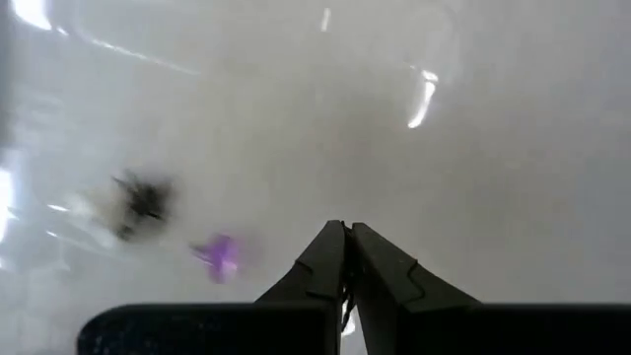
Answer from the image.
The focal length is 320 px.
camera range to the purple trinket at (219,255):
16.2 centimetres
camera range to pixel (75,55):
15.5 centimetres
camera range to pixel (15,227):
17.8 centimetres
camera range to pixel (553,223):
13.5 centimetres
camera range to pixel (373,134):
14.0 centimetres
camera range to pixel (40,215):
17.4 centimetres
